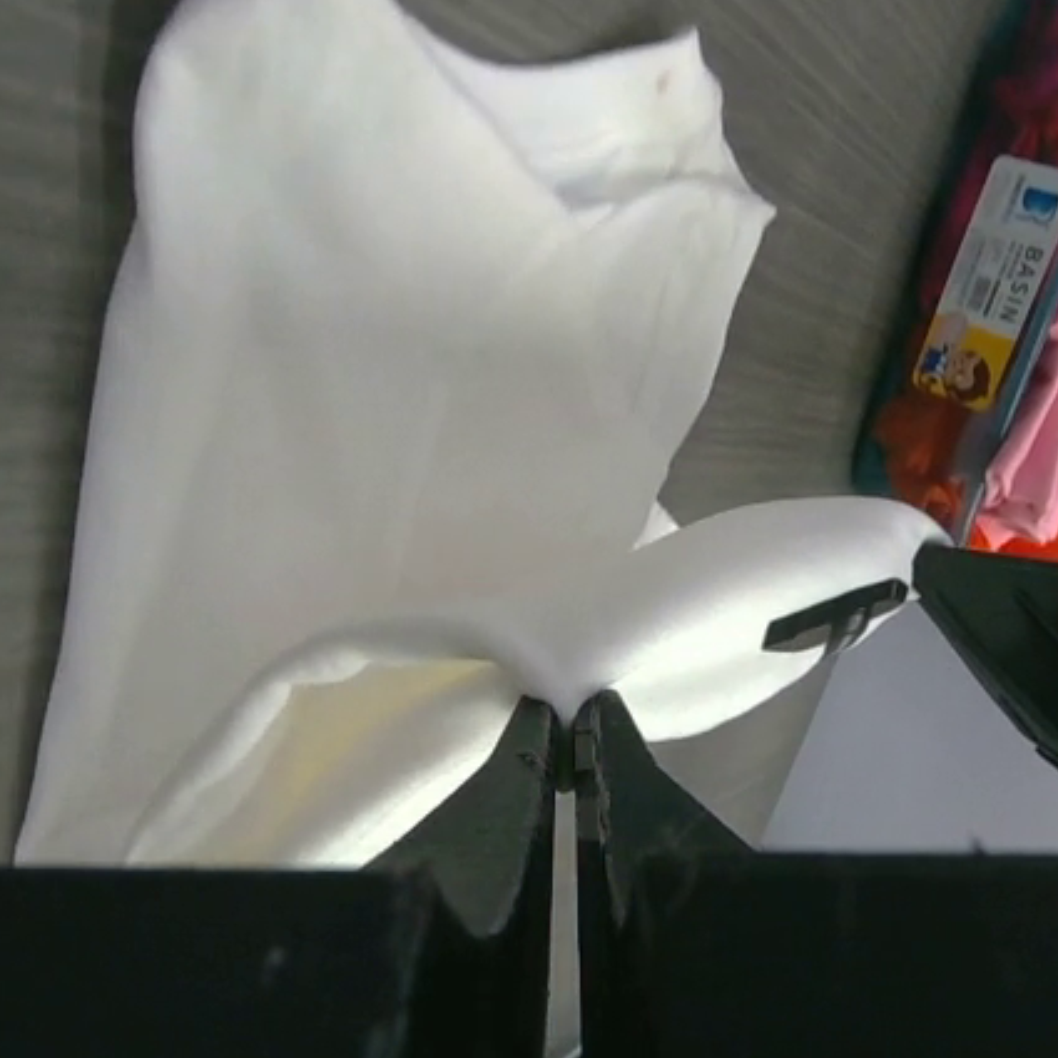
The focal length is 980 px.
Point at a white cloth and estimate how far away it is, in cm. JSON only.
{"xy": [429, 282], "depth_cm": 26.1}
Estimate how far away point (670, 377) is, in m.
0.368
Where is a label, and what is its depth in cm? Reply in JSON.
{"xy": [1026, 200], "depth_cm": 49.5}
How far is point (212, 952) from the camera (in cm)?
3.2
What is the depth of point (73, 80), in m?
0.177
